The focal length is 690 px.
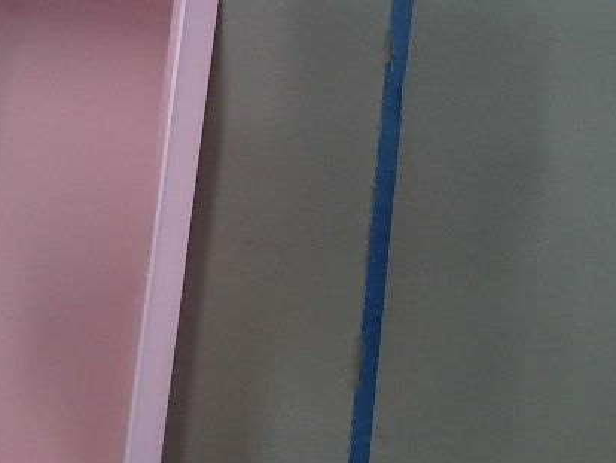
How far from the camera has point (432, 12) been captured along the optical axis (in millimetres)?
335

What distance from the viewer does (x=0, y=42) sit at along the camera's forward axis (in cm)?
33.9

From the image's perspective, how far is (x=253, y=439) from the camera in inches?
13.38

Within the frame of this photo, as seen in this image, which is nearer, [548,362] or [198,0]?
[198,0]

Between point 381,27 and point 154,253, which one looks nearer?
point 154,253

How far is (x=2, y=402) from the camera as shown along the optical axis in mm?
342

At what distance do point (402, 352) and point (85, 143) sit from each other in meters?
0.187

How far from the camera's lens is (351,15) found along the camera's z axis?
1.102ft

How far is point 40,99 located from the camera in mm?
339

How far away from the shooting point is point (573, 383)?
336mm

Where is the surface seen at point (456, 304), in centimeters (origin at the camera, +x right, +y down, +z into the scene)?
(7.2, 3.5, 33.7)

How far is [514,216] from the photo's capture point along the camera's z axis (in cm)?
33.5

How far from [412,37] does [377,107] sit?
3.8 centimetres

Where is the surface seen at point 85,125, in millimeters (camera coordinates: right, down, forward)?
(-110, -52, 338)

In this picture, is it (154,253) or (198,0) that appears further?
(198,0)

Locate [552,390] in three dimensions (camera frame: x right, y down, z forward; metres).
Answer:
(0.118, 0.077, 0.336)

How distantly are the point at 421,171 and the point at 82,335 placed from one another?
0.608ft

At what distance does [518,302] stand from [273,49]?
17.2cm

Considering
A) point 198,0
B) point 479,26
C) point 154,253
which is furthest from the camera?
point 479,26

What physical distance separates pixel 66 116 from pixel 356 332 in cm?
17.9

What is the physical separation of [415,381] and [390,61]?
0.515ft

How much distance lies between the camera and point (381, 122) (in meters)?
0.336

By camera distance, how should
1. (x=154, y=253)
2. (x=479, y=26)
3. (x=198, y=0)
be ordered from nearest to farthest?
1. (x=154, y=253)
2. (x=198, y=0)
3. (x=479, y=26)
